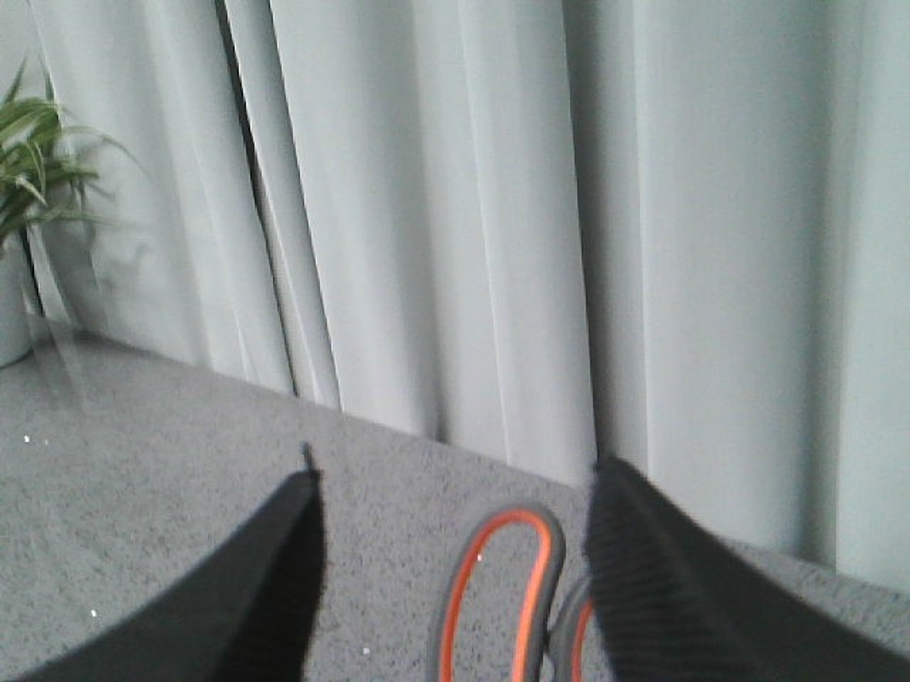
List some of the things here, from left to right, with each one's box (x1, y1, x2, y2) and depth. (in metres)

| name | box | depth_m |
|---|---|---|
| green potted plant | [0, 64, 109, 367] | 0.807 |
| white curtain | [1, 0, 910, 590] | 0.405 |
| gray and orange scissors | [427, 502, 592, 682] | 0.211 |

